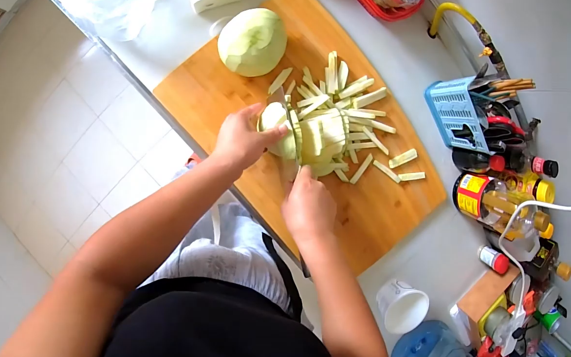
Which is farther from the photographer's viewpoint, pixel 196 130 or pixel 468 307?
pixel 468 307

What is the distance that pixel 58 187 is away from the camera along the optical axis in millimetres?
1207

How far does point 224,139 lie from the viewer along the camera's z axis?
398 millimetres

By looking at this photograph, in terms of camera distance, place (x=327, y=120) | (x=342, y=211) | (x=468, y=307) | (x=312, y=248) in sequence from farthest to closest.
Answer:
(x=468, y=307)
(x=342, y=211)
(x=327, y=120)
(x=312, y=248)

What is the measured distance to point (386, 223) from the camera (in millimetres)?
597

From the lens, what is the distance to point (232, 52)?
1.420ft

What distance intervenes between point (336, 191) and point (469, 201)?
31.3cm

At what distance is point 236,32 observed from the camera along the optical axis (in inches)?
16.67

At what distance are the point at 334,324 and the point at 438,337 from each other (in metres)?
0.549

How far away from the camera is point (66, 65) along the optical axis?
1118 mm

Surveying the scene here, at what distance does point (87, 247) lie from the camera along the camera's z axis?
26.6 centimetres

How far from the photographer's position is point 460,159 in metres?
0.603

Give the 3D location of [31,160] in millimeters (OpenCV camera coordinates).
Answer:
(-1298, -141, 1131)

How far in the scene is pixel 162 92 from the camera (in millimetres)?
487

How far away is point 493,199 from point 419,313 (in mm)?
300

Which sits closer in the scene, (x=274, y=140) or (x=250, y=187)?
(x=274, y=140)

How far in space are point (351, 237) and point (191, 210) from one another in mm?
353

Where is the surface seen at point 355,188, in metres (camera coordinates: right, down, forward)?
(0.137, 0.017, 0.569)

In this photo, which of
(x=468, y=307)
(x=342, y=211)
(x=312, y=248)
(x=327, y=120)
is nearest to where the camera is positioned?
(x=312, y=248)

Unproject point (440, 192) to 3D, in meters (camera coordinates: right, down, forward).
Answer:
(0.359, 0.021, 0.619)

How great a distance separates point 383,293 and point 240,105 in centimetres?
50.0

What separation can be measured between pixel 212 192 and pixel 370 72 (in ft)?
1.272

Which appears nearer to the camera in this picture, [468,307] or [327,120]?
[327,120]
